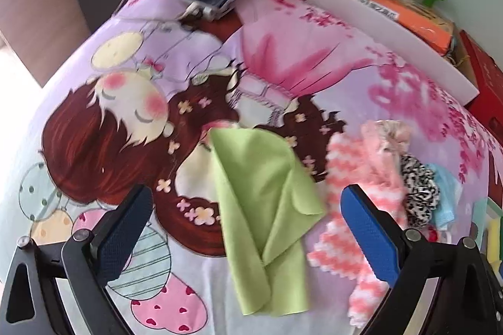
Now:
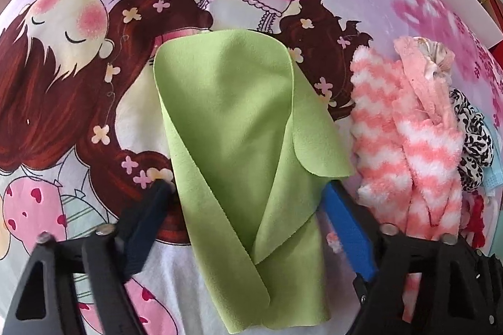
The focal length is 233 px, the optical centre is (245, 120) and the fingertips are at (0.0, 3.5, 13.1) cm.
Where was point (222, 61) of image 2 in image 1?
[247, 147]
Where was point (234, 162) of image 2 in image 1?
[252, 206]
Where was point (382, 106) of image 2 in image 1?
[347, 173]
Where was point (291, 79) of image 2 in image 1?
[288, 158]
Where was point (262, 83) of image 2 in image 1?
[270, 160]
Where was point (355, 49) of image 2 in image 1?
[331, 135]
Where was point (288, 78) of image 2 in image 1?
[286, 158]
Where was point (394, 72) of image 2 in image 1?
[360, 148]
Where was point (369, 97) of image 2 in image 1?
[337, 168]
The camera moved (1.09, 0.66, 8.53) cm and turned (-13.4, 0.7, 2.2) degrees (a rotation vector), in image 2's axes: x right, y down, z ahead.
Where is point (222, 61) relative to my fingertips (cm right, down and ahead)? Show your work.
Same point in image 1: (247, 147)
Lens distortion: small
Corrected for the turn = (247, 147) rotated by (13.4, -0.7, -2.2) degrees = (244, 92)
Disparity in y = 92 − 61 = 31 px
Pixels from centre = 92 − 120 = -28 px
Depth = (focal length × move down − pixels from centre × move ahead) ÷ disparity = (233 × 0.66 − (-28) × 8.53) ÷ 31 = (153.78 − (-238.84)) ÷ 31 = 392.62 ÷ 31 = 12.7 cm
Right of the camera = (x − centre x) × depth ÷ focal length = (222 − 245) × 12.7 ÷ 233 = -1.3 cm
Down from the camera = (y − centre y) × depth ÷ focal length = (61 − 120) × 12.7 ÷ 233 = -3.2 cm
Offset = (right, down, depth) − fingertips = (-1.3, -3.2, 12.7) − (0.0, 3.5, 13.1) = (-1.3, -6.7, -0.4) cm
Between the fingers? no
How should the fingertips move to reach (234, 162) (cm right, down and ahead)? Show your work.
Same point in image 1: (252, 206)
Lens distortion: small
Corrected for the turn = (252, 206) rotated by (13.4, -0.7, -2.2) degrees = (251, 148)
Disparity in x = 251 − 234 = 17 px
Pixels from centre = 251 − 245 = 6 px
Depth = (focal length × move right − pixels from centre × move ahead) ÷ disparity = (233 × 1.09 − 6 × 8.53) ÷ 17 = (253.97 − 51.18) ÷ 17 = 202.79 ÷ 17 = 11.9 cm
Right of the camera = (x − centre x) × depth ÷ focal length = (234 − 245) × 11.9 ÷ 233 = -0.6 cm
Down from the camera = (y − centre y) × depth ÷ focal length = (162 − 120) × 11.9 ÷ 233 = 2.1 cm
Offset = (right, down, depth) − fingertips = (-0.6, 2.1, 11.9) − (0.0, 3.5, 13.1) = (-0.6, -1.4, -1.2) cm
Between the fingers? maybe
